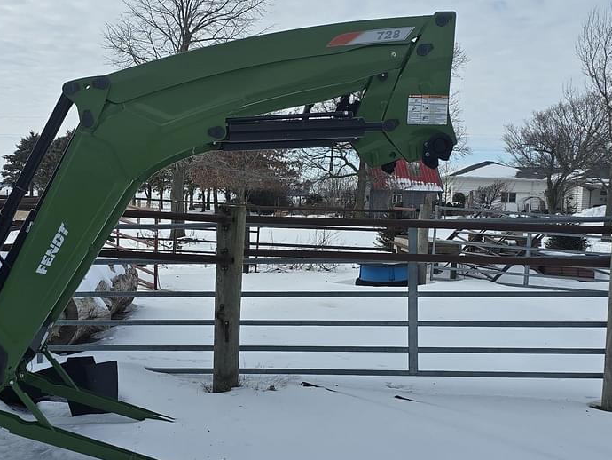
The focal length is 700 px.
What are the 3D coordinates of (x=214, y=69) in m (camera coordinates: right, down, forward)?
(-0.40, -0.70, 3.06)

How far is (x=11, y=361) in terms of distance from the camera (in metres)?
3.12

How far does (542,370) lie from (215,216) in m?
3.15

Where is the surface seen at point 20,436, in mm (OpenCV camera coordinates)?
(-1455, 1053, 3425)

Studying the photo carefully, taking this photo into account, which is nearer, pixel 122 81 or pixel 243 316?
pixel 122 81

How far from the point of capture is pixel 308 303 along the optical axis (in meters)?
9.58

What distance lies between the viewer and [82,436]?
326 centimetres

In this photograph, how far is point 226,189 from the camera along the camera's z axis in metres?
35.1

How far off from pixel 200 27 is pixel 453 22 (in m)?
21.9

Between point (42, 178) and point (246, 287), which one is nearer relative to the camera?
point (246, 287)

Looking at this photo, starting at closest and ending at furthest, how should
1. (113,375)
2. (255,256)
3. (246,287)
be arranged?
(113,375)
(255,256)
(246,287)

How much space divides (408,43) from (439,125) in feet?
1.24

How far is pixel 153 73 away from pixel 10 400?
220 centimetres

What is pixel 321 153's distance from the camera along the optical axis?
24.8m

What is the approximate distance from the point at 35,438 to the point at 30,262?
843 millimetres

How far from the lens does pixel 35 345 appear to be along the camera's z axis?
357 cm

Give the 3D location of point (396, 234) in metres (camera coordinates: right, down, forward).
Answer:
(2.04, 0.12, 16.28)

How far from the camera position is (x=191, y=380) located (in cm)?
483

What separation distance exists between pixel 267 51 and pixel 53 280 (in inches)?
55.0

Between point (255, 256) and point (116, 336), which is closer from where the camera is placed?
point (255, 256)

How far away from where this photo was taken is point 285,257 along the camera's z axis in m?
4.91

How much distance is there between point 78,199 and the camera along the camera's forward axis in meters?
3.09

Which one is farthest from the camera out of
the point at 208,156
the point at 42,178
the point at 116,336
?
the point at 42,178
